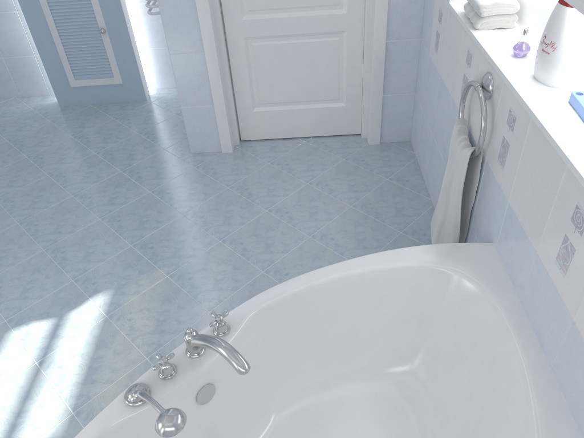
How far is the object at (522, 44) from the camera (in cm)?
176.2
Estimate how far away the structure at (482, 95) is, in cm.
192.6
